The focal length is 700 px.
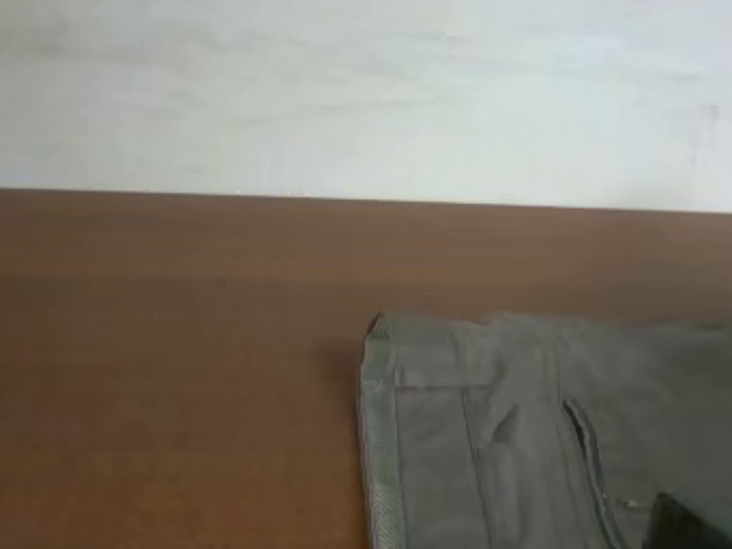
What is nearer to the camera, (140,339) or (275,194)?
(140,339)

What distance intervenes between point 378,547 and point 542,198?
17.19 inches

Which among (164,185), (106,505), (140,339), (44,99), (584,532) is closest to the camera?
(106,505)

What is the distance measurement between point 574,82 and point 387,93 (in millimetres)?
161

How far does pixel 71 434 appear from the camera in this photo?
339 millimetres

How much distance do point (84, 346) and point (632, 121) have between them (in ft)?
1.631

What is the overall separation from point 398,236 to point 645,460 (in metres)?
0.270

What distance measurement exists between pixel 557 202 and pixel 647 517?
38.0 cm

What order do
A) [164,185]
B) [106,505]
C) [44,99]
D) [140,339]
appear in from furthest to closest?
1. [164,185]
2. [44,99]
3. [140,339]
4. [106,505]

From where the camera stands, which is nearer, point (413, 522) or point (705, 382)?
point (413, 522)

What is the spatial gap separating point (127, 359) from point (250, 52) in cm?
28.5

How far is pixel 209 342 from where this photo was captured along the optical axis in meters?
0.420

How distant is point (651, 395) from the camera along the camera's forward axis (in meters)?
0.422

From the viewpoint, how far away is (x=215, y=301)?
462 mm

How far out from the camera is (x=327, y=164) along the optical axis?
2.019 ft

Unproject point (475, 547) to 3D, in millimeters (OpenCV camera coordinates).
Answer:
(48, 121, 309)

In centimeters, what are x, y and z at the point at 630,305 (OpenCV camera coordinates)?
(18.9, 2.3, 51.6)

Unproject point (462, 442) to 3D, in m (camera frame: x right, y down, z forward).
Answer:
(0.049, 0.086, 0.361)

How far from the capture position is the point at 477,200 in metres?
0.653

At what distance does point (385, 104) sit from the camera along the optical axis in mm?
597

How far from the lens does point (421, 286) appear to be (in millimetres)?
509

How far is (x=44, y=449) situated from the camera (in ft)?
1.075

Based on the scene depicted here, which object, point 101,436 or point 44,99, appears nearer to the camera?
point 101,436
